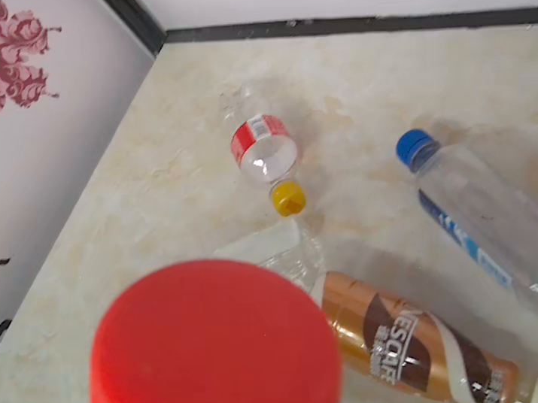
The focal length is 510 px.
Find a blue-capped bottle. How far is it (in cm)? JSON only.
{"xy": [527, 252], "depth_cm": 32.6}
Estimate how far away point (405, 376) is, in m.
0.33
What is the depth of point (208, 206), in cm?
58.0
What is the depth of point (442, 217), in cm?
37.4
